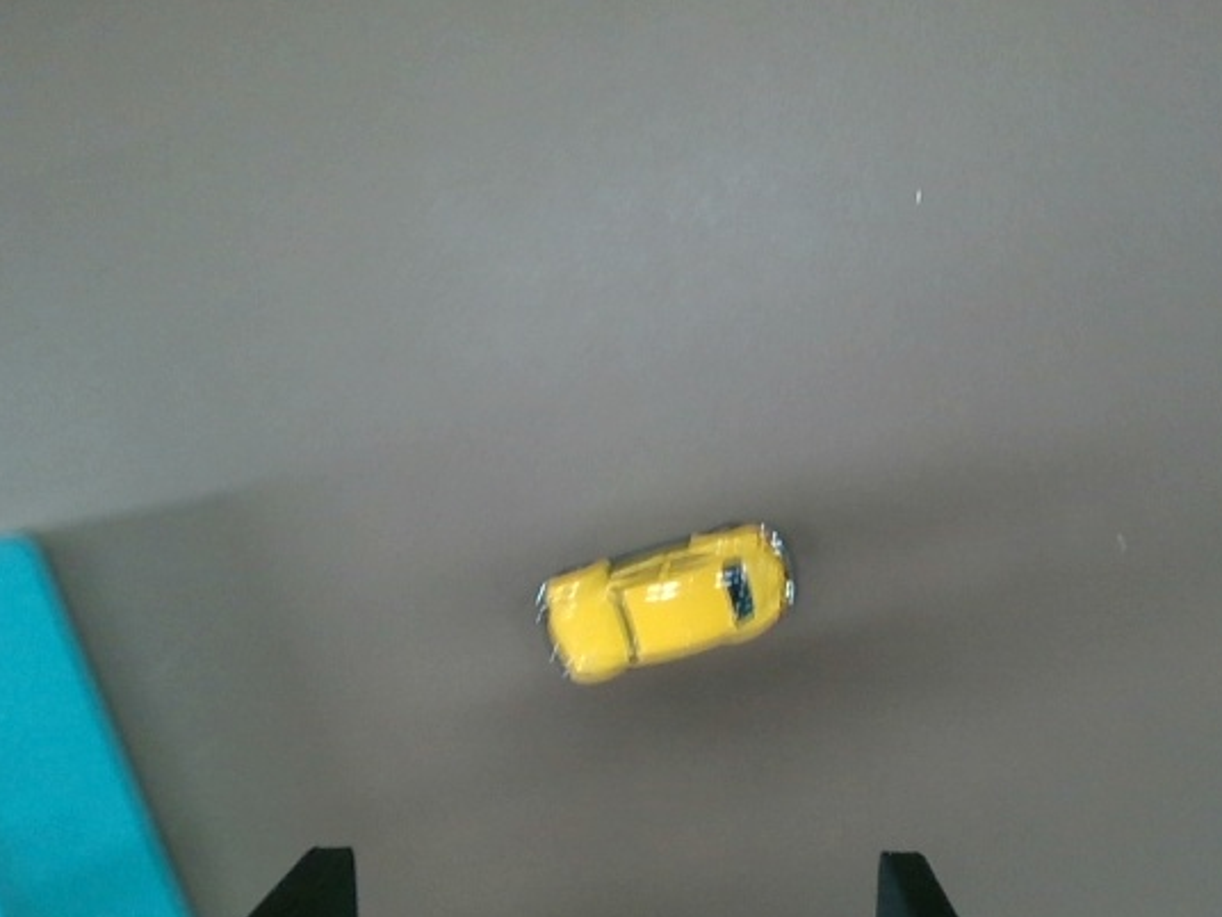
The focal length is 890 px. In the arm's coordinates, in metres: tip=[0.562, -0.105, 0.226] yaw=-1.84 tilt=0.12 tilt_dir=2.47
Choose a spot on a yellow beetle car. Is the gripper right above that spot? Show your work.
Yellow beetle car: pixel (673, 601)
Going straight down, the gripper lands at: (675, 589)
Error right in the picture ≈ -0.001 m
Error up in the picture ≈ -0.005 m
Picture right, in the arm's axes = (cos(yaw), sin(yaw)) = (cos(-1.84), sin(-1.84)) = (-0.266, -0.964)
Picture up, in the arm's axes = (-sin(yaw), cos(yaw)) = (0.964, -0.266)
Move = error right × picture right + error up × picture up = -0.001 × (-0.266, -0.964) + (-0.005) × (0.964, -0.266) = (-0.005, 0.002) m
Target = tip + move = (0.562, -0.105) + (-0.005, 0.002) = (0.557, -0.103) m
Distance to move = √((-0.005)² + 0.002²) = 0.005 m
Lined up (within 0.02 m)? 0.005 < 0.02, so yes
